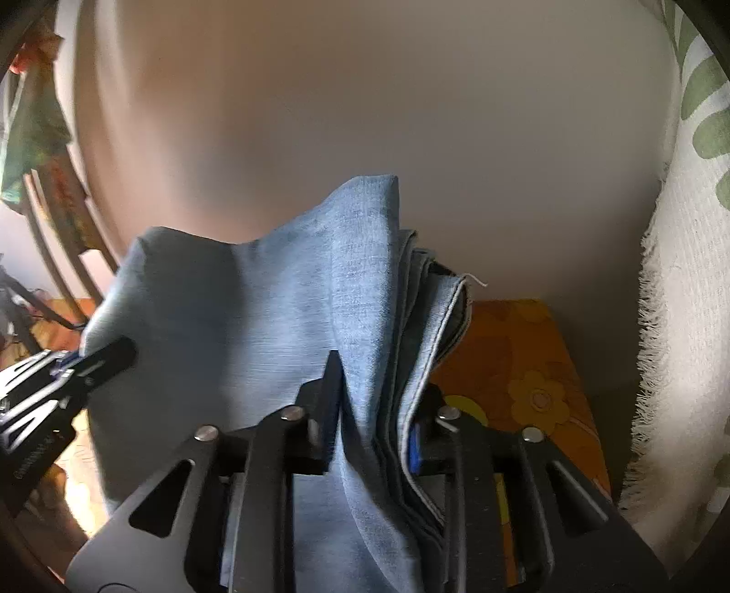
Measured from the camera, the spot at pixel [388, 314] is 8.8 cm away.
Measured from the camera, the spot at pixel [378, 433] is 8.4 cm away.
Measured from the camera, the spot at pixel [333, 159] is 19.6 cm away.
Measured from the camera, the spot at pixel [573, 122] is 15.3 cm away.
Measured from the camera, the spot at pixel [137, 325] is 13.8 cm away.
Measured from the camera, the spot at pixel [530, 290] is 27.6 cm away.
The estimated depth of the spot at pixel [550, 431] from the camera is 17.0 cm.
